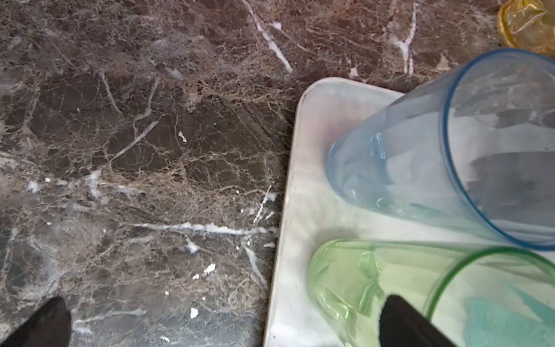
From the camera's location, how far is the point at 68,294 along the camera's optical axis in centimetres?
22.9

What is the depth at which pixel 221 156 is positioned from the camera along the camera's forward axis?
0.267 m

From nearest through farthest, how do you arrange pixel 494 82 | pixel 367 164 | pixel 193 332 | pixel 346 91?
pixel 494 82 < pixel 367 164 < pixel 193 332 < pixel 346 91

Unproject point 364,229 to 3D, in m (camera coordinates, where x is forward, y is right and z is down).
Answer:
(0.295, 0.067, 0.040)

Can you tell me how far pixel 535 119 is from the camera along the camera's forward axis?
193 mm

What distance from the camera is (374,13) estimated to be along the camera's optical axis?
31.7 cm

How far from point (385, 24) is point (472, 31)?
0.092m

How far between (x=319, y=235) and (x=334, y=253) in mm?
35

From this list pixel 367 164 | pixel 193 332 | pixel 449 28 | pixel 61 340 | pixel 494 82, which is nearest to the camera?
pixel 61 340

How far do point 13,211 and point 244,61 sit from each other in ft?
0.674

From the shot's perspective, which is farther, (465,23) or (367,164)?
(465,23)

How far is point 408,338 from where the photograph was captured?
0.309 ft

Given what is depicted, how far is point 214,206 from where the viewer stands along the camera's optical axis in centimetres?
26.3

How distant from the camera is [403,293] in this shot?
16.5cm

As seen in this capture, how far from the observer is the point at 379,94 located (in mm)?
298

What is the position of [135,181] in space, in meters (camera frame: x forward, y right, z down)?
(0.246, -0.109, 0.006)

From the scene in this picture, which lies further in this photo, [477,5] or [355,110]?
[477,5]

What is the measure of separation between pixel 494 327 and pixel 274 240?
13.5 cm

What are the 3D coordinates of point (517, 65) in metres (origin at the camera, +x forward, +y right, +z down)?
(0.174, 0.111, -0.049)

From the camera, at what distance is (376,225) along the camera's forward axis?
0.982ft

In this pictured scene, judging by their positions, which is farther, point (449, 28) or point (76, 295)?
point (449, 28)

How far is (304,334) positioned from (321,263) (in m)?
0.056

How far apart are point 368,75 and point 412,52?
0.168ft
